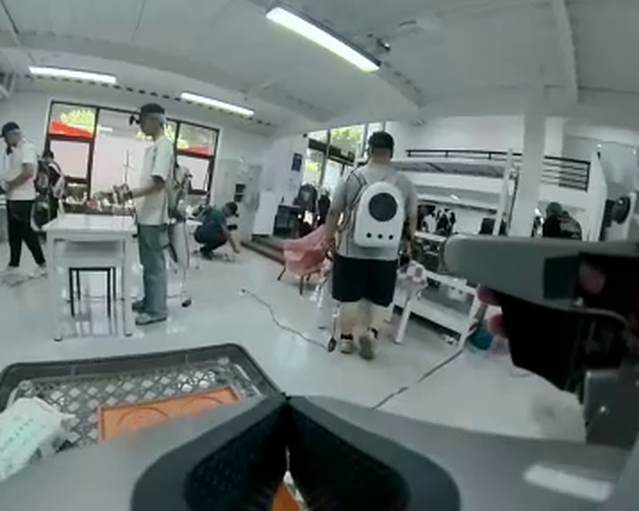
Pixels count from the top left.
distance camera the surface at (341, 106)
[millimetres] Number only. 4183
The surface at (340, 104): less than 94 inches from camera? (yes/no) no
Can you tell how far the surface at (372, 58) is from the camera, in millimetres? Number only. 2158
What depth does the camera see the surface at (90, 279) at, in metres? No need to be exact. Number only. 2.21
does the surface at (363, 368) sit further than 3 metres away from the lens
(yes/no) no
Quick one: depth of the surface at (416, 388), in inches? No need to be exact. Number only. 71
